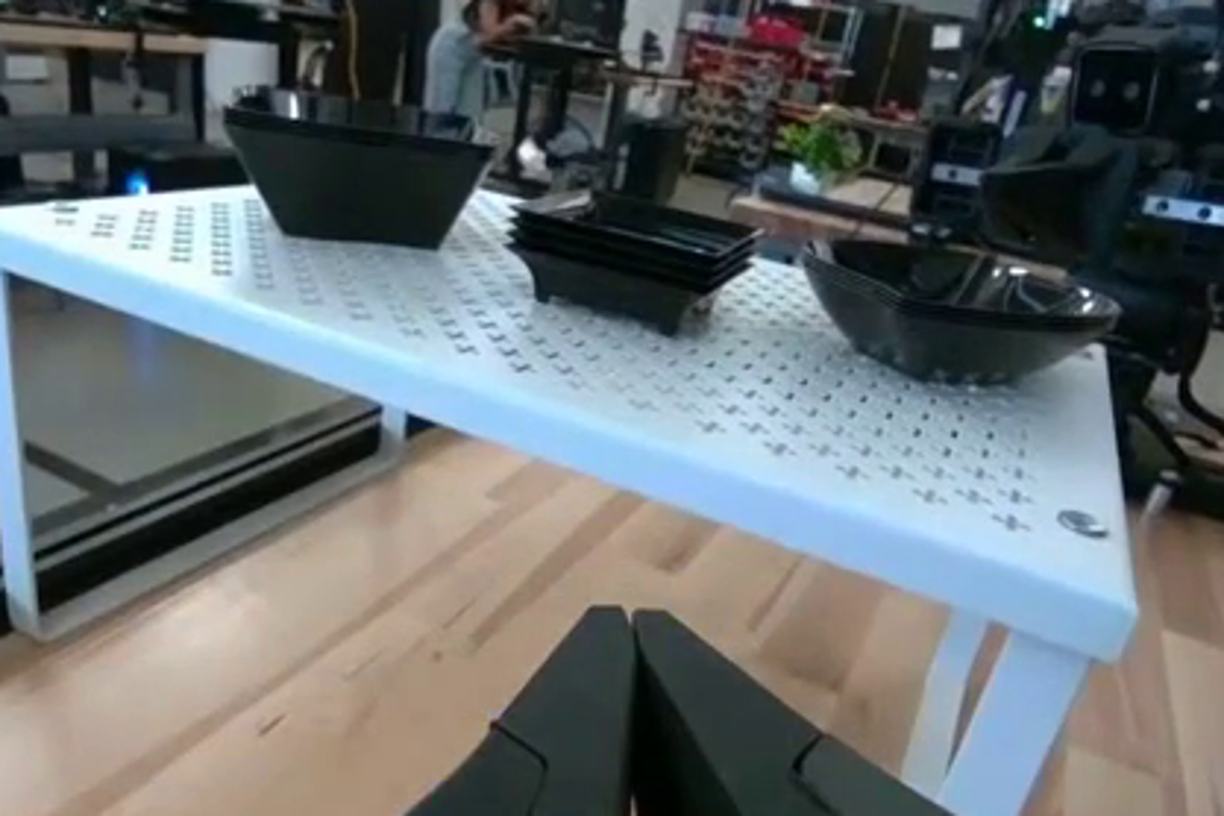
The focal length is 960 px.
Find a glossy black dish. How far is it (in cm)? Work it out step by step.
Position in the image: (368, 168)
Edge pixels: (243, 158), (477, 181)
Size in the image = sqrt((477 - 243)^2 + (181 - 158)^2) = 235 px
True size ≈ 7.3 cm
Distance = focal length * true size / size in the image = 960 * 7.3 / 235 = 29.8 cm
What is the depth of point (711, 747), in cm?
7.3
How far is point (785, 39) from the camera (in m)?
5.06
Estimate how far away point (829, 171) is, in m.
1.83
